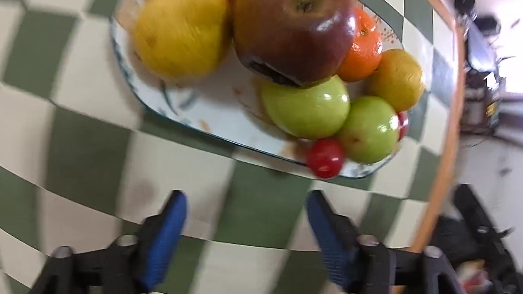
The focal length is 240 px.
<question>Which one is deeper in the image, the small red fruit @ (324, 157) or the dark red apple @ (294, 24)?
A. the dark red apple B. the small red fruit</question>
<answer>B</answer>
